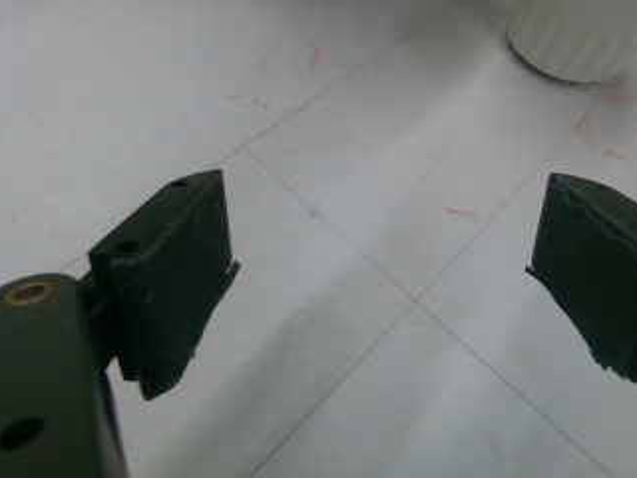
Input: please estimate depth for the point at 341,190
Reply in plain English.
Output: The range from the camera to the point at 341,190 is 7in.
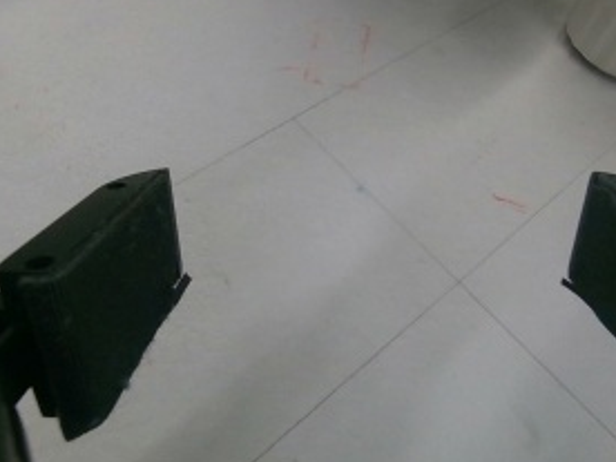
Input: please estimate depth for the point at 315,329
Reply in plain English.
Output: The range from the camera to the point at 315,329 is 6in.
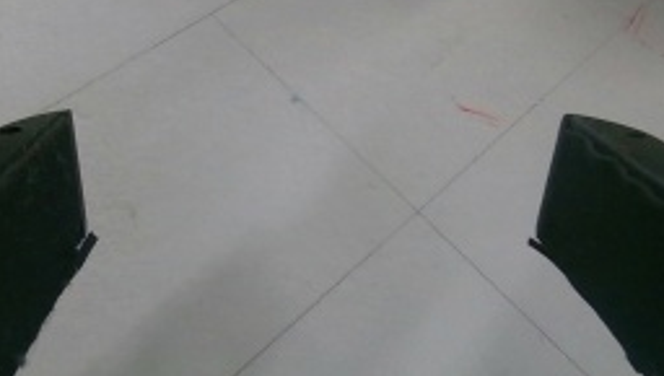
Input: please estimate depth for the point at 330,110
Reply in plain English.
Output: The range from the camera to the point at 330,110 is 7in.
